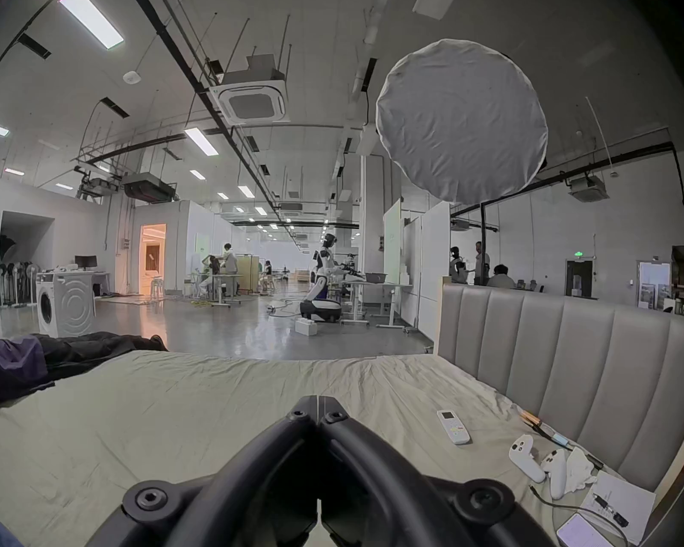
Input: Pixel (279, 280) further away than pixel (451, 175)? True or false?
Output: true
Input: Pixel (485, 183) further away than pixel (467, 252)? True or false?
Output: false
Input: Pixel (168, 222) further away than pixel (118, 358)? True or false?
Output: true
Input: What's the camera depth reading for pixel (467, 194), in centimetres? Round it.
Output: 112 centimetres
